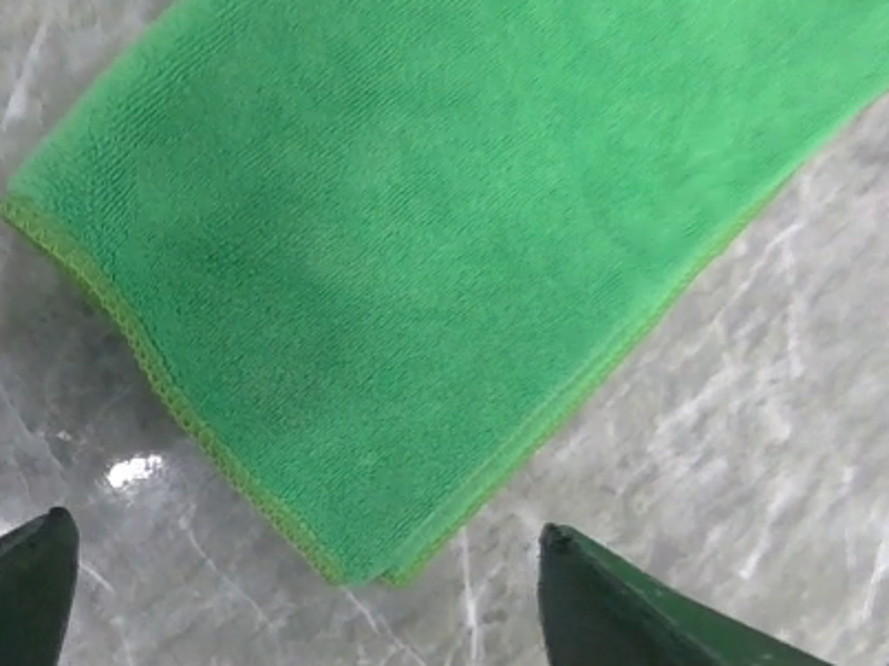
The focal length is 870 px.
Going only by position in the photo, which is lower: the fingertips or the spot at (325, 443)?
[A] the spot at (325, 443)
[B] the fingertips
[B] the fingertips
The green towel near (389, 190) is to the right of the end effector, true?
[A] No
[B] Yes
[B] Yes
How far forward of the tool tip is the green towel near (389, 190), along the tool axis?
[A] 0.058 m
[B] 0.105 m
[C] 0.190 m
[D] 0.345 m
[B] 0.105 m
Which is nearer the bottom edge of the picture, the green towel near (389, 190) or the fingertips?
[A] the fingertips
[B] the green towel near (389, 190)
[A] the fingertips
